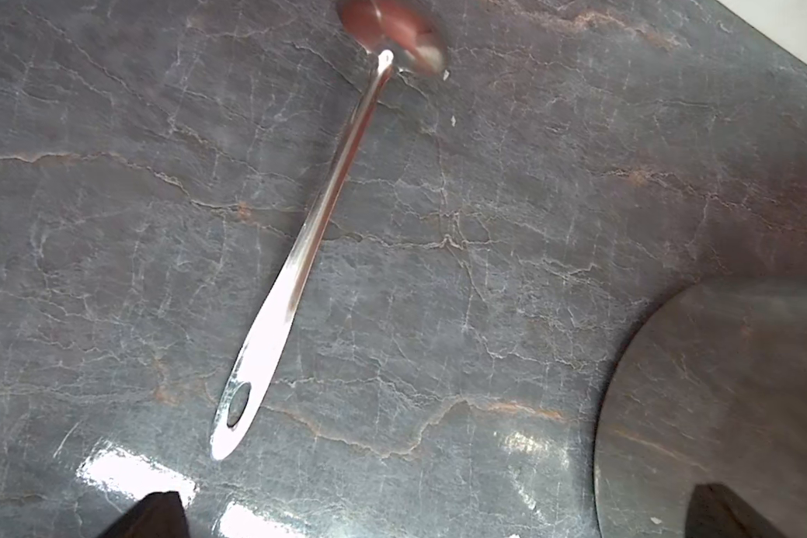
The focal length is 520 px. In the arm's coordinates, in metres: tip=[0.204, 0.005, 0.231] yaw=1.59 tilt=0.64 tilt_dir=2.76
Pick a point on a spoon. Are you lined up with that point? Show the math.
Spoon: at (382, 17)
Where the gripper would land if it went straight down: (330, 352)
Offset right in the image ≈ 0.023 m
Offset up in the image ≈ 0.181 m
Image right, in the arm's axes = (cos(yaw), sin(yaw)) = (cos(1.59), sin(1.59)) = (-0.019, 1.000)
Image up, in the arm's axes = (-sin(yaw), cos(yaw)) = (-1.000, -0.019)
Move = offset right × image right + offset up × image up = 0.023 × (-0.019, 1.000) + 0.181 × (-1.000, -0.019) = (-0.181, 0.020) m
New position = tip + move = (0.204, 0.005) + (-0.181, 0.020) = (0.023, 0.025) m
Distance to move = √((-0.181)² + 0.020²) = 0.182 m
Lined up (within 0.02 m)? 0.182 ≥ 0.02, so no
